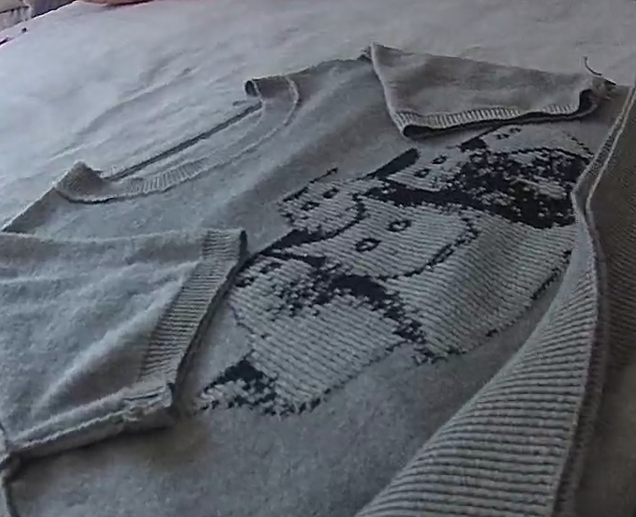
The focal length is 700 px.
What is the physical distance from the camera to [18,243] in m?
0.401

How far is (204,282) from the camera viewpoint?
0.333 metres

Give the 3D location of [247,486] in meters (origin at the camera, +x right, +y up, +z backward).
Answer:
(-0.023, -0.075, -0.222)

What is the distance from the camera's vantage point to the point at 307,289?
316mm

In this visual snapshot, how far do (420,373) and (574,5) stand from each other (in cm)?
58.3

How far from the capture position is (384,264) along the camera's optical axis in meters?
0.323

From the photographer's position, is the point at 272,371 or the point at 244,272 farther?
the point at 244,272

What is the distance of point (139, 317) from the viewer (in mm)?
311

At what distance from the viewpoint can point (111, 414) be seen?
24.8 centimetres

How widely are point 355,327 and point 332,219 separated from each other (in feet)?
0.339

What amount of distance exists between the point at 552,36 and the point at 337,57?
0.199 metres

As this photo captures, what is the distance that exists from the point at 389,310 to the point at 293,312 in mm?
43

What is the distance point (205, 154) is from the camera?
483 millimetres

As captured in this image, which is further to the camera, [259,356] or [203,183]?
[203,183]

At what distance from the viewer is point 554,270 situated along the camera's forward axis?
0.293 m

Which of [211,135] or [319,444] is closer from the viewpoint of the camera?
[319,444]

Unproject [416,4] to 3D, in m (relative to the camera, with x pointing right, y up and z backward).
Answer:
(0.119, 0.290, -0.753)

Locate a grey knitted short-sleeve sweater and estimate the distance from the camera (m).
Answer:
(338,266), 0.328 m
